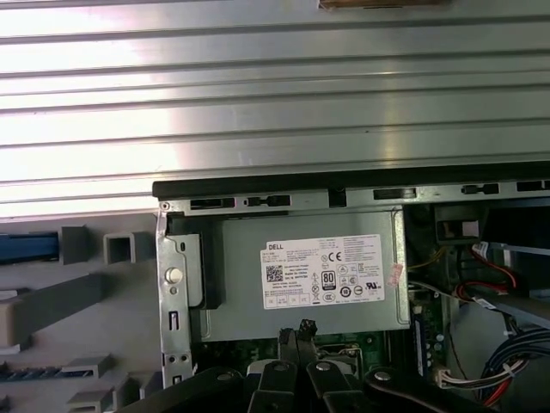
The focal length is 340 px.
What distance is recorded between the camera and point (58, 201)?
370 millimetres

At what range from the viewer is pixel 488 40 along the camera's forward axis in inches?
15.16

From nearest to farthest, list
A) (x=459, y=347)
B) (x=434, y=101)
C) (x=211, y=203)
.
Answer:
(x=211, y=203) → (x=459, y=347) → (x=434, y=101)

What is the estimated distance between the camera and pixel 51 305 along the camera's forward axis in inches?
10.65

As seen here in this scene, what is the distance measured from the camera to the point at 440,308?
1.175ft

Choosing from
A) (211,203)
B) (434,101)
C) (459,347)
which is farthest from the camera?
(434,101)

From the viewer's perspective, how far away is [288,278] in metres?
0.215

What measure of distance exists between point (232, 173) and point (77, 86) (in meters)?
0.197

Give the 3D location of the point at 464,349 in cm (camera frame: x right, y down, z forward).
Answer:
(20.2, 14.9, 36.0)

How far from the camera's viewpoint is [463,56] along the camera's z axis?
384 millimetres

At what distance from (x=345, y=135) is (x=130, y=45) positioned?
26.1 centimetres

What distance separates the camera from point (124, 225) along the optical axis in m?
0.366

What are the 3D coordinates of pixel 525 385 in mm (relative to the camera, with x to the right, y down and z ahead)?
(277, 194, 372)

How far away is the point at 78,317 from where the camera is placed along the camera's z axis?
14.16 inches

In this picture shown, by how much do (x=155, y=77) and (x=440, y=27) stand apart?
32.8 cm

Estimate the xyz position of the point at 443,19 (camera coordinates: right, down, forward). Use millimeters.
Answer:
(193, -218, 384)

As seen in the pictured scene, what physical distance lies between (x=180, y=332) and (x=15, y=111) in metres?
0.340

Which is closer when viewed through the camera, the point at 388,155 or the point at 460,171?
the point at 460,171

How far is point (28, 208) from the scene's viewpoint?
36.9 centimetres

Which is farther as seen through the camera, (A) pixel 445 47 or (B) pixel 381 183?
(A) pixel 445 47

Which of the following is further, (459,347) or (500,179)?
(459,347)

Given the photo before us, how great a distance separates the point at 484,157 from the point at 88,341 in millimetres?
480

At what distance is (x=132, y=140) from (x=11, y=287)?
20.1cm
